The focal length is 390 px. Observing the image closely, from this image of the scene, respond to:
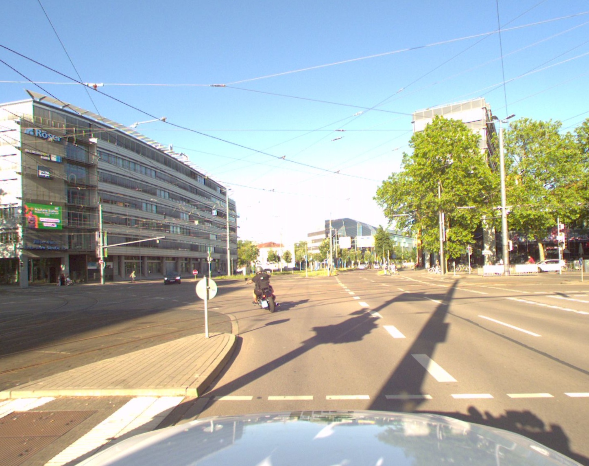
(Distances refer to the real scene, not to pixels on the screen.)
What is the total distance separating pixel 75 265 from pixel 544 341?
67.6 meters

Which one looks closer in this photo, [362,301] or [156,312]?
[156,312]

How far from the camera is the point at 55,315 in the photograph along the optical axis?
49.4 feet

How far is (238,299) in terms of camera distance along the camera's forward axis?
19402 mm

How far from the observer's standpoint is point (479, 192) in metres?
48.8

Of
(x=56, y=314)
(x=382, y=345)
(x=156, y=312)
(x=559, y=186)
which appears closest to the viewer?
(x=382, y=345)

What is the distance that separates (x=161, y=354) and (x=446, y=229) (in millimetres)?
51537

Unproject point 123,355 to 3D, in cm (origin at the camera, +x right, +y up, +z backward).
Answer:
(-299, -214, -702)

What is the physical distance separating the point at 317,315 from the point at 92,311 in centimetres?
1030

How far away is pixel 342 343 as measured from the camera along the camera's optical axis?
24.7 feet

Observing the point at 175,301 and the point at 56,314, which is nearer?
the point at 56,314

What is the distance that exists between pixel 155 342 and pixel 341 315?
5.48m

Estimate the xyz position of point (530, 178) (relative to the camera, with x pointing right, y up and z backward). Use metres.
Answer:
(27.95, 6.37, -45.65)

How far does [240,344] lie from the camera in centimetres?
768

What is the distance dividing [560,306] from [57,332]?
14.8 meters

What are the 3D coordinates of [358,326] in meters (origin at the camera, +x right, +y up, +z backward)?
(1.55, -2.22, -9.27)

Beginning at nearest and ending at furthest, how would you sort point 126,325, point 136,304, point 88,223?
point 126,325 < point 136,304 < point 88,223

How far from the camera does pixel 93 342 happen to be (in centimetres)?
864

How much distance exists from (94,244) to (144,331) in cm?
5823

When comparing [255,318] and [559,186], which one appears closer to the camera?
[255,318]

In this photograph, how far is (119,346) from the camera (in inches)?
310

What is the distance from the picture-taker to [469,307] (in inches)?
492

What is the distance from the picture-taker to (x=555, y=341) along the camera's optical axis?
23.0ft
